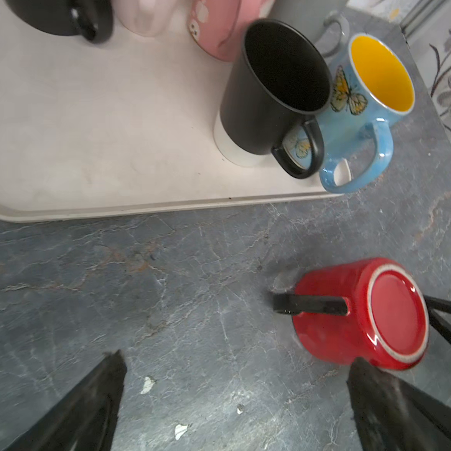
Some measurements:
Question: In standard image pixel coordinates, would the check x(the black mug seen at [265, 93]) < x(the blue butterfly mug seen at [372, 99]) pass?
Answer: Yes.

Question: Which direction in the picture, left or right, would the blue butterfly mug seen at [372, 99] travel if it were pushed directly toward the gripper?
Answer: Left.

Question: If air were blown at the red mug seen at [357, 308] from the photo's middle outward, which way would the red mug seen at [357, 308] be pushed, left or right?
Answer: Right.

Question: If the red mug seen at [357, 308] is tapped gently on its right side as the camera sees it, so it shifts a bit, are the black mug seen at [265, 93] and the red mug seen at [357, 308] closer together or further apart afterwards?
Answer: Closer together.

